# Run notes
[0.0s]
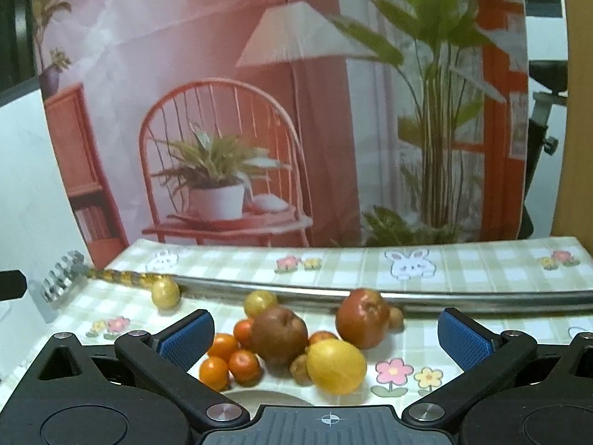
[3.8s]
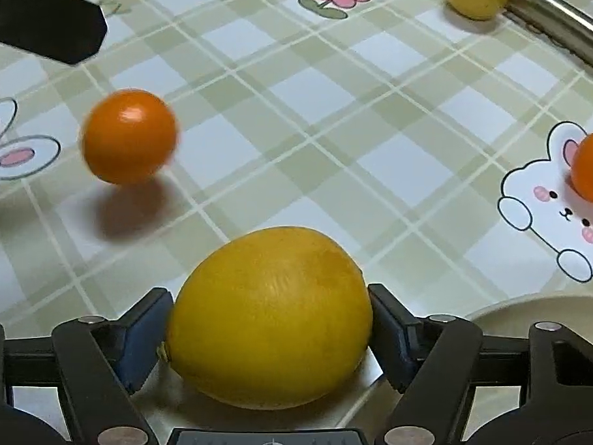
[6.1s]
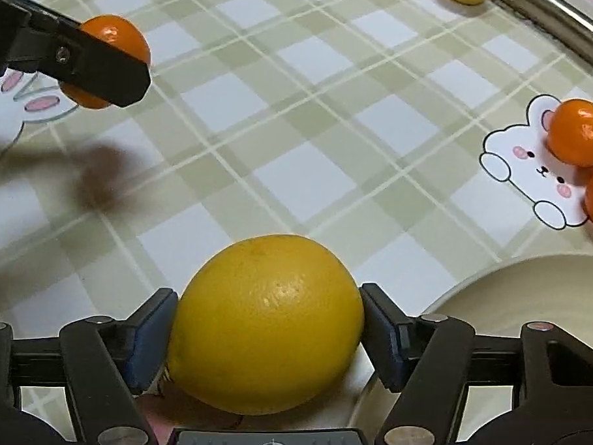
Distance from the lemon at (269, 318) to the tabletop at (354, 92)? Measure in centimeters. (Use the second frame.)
18.9 centimetres
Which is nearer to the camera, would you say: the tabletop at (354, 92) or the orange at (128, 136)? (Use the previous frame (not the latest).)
the orange
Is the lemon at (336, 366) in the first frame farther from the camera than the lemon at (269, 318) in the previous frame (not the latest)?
yep
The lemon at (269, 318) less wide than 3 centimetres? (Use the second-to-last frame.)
nope
